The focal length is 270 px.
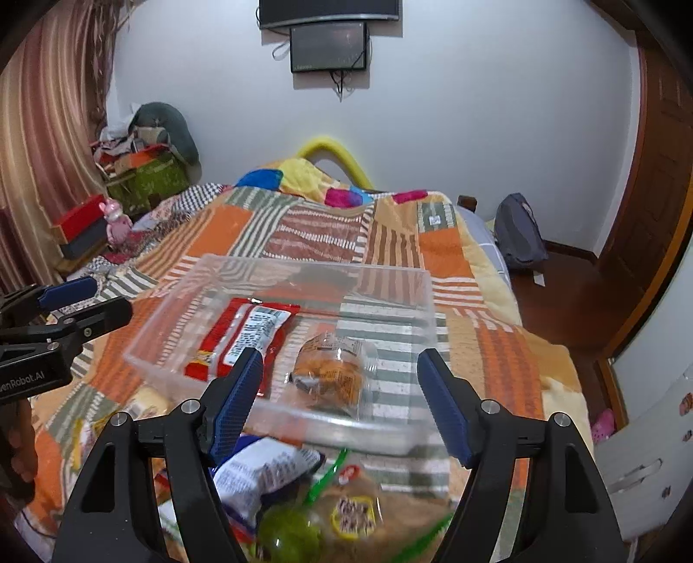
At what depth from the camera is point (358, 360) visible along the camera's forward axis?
20.8cm

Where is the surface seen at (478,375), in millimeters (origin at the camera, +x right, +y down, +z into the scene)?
(132, 83, 221)

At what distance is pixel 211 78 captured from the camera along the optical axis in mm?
1077

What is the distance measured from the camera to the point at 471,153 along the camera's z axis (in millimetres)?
1216

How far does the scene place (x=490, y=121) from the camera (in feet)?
3.49

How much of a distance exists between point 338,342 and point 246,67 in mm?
1600

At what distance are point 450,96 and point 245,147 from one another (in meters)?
1.20

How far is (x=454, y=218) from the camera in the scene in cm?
56.3

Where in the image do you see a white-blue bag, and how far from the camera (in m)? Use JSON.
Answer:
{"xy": [264, 477], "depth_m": 0.128}

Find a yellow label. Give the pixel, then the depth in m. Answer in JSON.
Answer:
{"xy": [355, 511], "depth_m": 0.119}

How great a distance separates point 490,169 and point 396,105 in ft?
2.10

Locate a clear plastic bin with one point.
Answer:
(390, 277)

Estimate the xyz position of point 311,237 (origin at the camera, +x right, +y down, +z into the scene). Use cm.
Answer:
(-5.7, -10.3, 54.0)

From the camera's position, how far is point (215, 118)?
4.105 ft

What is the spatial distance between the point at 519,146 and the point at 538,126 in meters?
0.19

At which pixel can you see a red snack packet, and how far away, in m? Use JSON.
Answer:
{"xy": [243, 338], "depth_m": 0.244}

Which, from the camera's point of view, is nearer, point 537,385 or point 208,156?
point 537,385

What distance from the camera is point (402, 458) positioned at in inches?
6.95

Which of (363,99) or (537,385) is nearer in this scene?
(537,385)

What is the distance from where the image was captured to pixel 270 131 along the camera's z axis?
130.7 centimetres

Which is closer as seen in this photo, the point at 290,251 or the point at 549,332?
the point at 290,251
